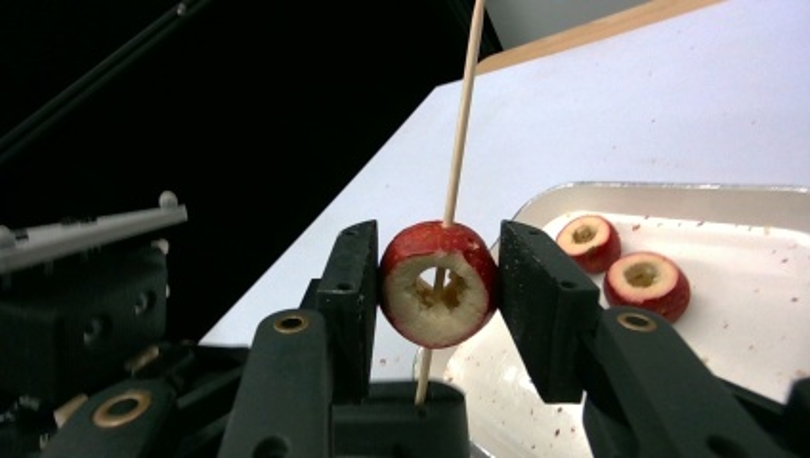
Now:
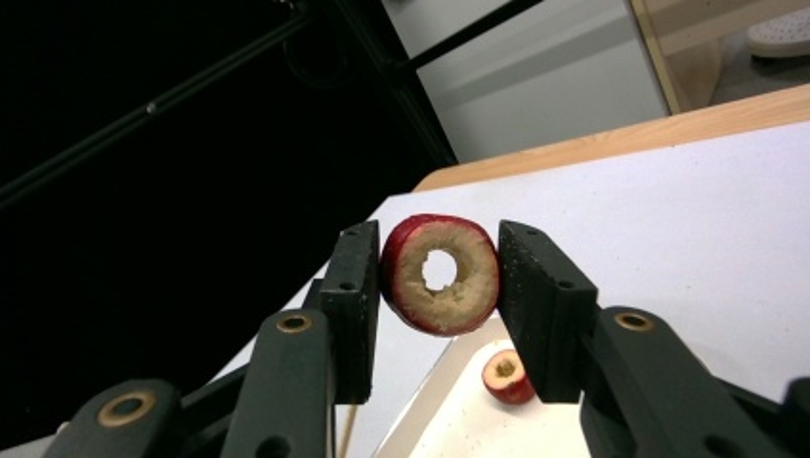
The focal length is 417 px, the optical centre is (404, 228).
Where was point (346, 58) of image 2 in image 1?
out of view
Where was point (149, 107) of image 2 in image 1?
[180, 9]
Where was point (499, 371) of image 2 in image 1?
[575, 238]
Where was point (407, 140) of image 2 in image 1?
[452, 37]
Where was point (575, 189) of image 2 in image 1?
[665, 48]
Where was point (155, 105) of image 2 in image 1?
[185, 6]
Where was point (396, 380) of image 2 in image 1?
hidden
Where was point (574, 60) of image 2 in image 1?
out of view
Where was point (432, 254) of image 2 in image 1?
[489, 136]
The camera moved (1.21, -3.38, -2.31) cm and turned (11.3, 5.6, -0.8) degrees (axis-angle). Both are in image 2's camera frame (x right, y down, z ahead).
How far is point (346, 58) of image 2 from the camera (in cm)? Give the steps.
Match in image 1: out of view, so can't triangulate
Depth ≈ 149.1 cm
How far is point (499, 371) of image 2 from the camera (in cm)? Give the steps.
Match in image 1: (575, 238)
Lens distortion: small
Without the rotation = (575, 238) rotated by (-11.3, -5.6, 0.8) degrees = (532, 322)
Disparity in y = 322 - 371 = -49 px
Pixels from centre = 322 - 228 = 94 px
Depth = (focal length * move down - pixels from centre * move ahead) / disparity = (417 * (-3.38) - 94 * (-2.31)) / (-49) = (-1409.46 - (-217.14)) / (-49) = -1192.32 / (-49) = 24.3 cm
